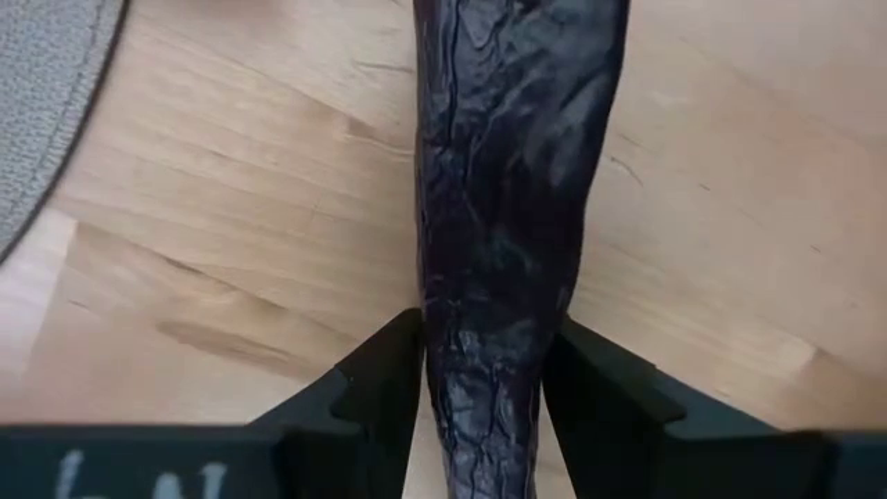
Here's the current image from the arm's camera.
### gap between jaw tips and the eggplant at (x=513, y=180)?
Distance is 0.048 metres.

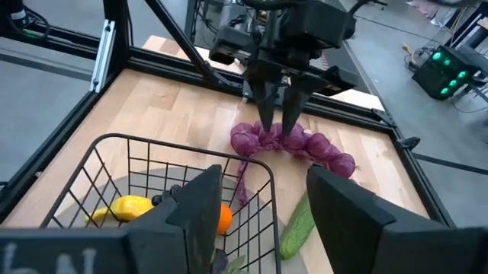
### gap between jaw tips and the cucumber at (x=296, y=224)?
Distance is 0.312 metres.

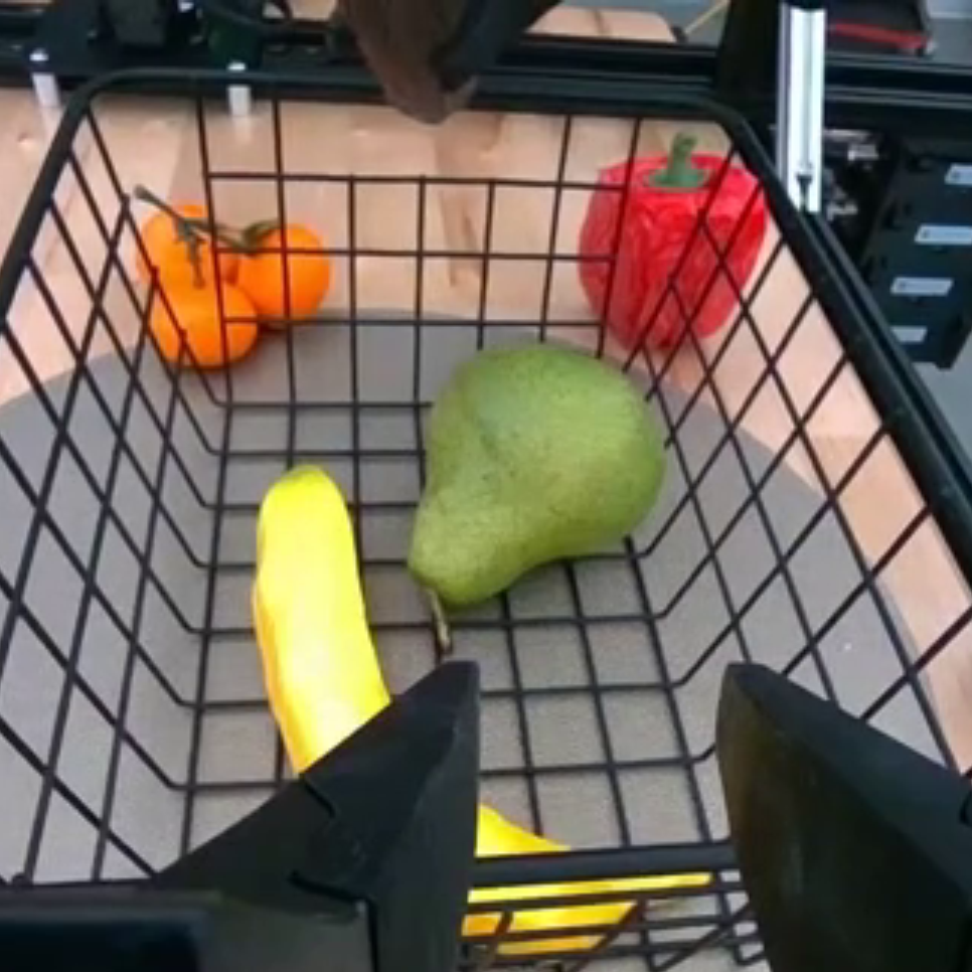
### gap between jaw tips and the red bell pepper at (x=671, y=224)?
Distance is 0.338 metres.

